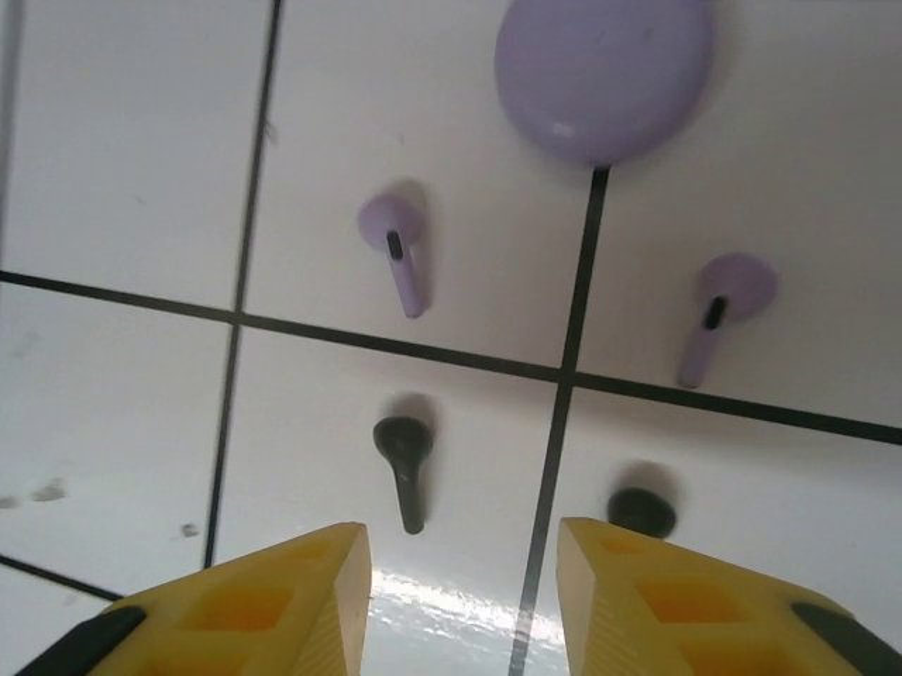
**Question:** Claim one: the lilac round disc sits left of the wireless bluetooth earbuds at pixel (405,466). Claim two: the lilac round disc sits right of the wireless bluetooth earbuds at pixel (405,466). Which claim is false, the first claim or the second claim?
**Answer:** the first claim

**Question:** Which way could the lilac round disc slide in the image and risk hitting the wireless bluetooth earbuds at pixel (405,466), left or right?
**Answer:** left

